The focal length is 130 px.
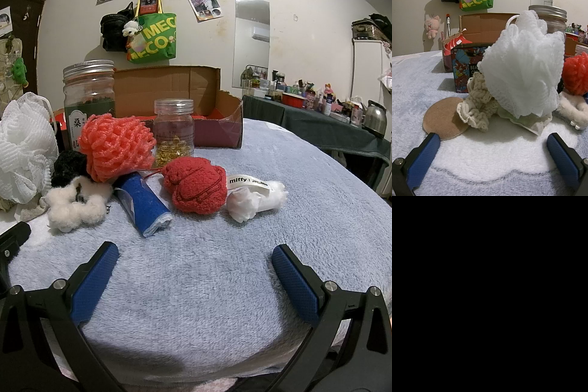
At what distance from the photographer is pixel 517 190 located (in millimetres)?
70

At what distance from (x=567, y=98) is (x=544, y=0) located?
62.31 inches

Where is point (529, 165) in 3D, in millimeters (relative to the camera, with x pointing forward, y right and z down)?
(86, 30, 52)

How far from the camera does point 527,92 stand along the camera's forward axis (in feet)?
0.290

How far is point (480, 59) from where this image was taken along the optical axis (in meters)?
0.162

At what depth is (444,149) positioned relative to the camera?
0.100 m

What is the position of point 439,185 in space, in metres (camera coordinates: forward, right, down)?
(0.073, -0.037, 0.063)

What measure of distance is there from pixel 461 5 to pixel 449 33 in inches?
13.09

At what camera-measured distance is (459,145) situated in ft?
0.342

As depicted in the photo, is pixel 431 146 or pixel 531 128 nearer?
pixel 431 146

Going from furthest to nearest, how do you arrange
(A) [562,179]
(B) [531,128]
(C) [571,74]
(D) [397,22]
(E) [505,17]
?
(D) [397,22]
(E) [505,17]
(C) [571,74]
(B) [531,128]
(A) [562,179]

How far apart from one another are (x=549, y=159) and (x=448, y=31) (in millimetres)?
1396

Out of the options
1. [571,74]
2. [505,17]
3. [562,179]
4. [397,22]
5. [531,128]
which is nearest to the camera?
[562,179]

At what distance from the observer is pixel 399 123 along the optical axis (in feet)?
0.404

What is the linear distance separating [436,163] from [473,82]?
3.45 inches

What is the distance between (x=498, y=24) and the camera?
425 millimetres

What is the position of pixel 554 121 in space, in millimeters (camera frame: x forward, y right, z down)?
(126, 69, 26)

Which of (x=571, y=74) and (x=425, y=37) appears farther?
(x=425, y=37)

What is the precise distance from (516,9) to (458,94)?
1.422m

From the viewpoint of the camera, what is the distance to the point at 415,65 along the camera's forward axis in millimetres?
313

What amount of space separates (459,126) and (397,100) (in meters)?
0.126

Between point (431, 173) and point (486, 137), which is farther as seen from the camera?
point (486, 137)

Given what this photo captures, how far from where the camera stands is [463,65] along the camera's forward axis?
0.545 feet
